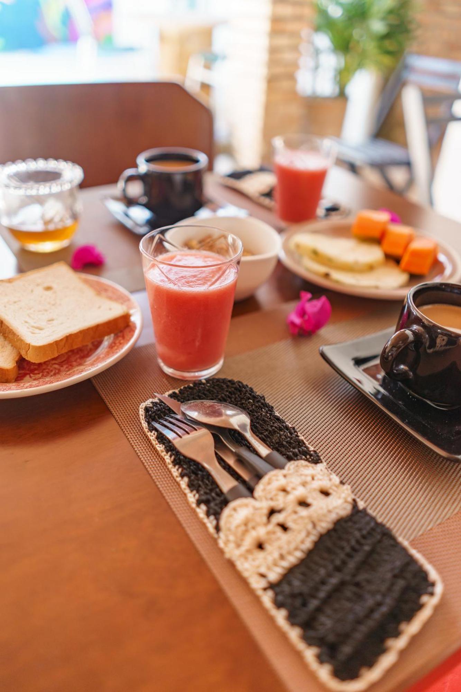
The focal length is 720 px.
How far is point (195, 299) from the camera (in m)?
0.473
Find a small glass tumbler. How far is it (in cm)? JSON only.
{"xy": [190, 295], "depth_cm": 47.1}
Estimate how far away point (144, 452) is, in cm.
43.9
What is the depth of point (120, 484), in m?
0.420
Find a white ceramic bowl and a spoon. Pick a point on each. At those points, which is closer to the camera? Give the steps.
White ceramic bowl: pixel (250, 242), depth ≈ 61.2 cm
Spoon: pixel (233, 422), depth ≈ 43.8 cm
Compare the depths: 43.8 < 61.2
Closer: spoon
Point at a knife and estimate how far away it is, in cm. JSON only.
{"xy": [227, 440], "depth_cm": 43.2}
